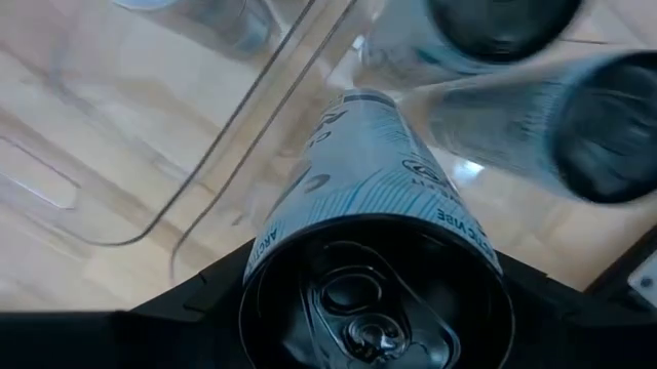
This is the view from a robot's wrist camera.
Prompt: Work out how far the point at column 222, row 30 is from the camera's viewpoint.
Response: approximately 25.6 cm

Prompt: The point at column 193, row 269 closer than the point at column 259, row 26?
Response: no

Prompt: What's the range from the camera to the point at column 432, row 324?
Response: approximately 8.1 cm

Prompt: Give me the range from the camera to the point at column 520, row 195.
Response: approximately 28.8 cm

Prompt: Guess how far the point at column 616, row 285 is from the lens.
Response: approximately 29.3 cm

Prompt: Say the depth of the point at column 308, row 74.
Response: approximately 26.4 cm

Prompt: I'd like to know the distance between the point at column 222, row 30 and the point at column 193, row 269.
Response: approximately 20.8 cm

